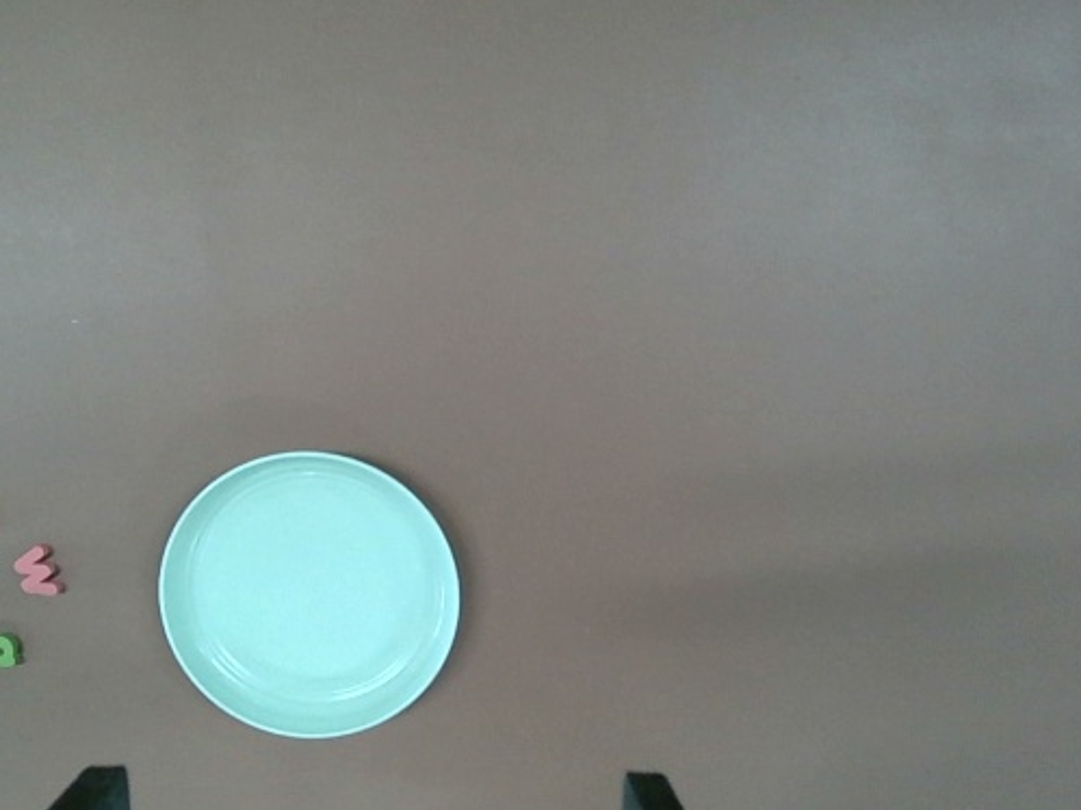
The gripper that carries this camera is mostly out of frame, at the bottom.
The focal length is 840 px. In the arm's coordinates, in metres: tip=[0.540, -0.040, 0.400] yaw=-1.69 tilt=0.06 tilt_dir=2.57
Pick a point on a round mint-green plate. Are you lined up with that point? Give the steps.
Round mint-green plate: at (310, 601)
Going straight down, the gripper lands at: (432, 473)
Error right in the image ≈ -0.084 m
Error up in the image ≈ -0.088 m
Image right, in the arm's axes = (cos(yaw), sin(yaw)) = (cos(-1.69), sin(-1.69)) = (-0.119, -0.993)
Image up, in the arm's axes = (-sin(yaw), cos(yaw)) = (0.993, -0.119)
Move = error right × image right + error up × image up = -0.084 × (-0.119, -0.993) + (-0.088) × (0.993, -0.119) = (-0.077, 0.094) m
New position = tip + move = (0.540, -0.040) + (-0.077, 0.094) = (0.463, 0.054) m
Distance to move = √((-0.077)² + 0.094²) = 0.122 m
Lined up (within 0.02 m)? 0.122 ≥ 0.02, so no
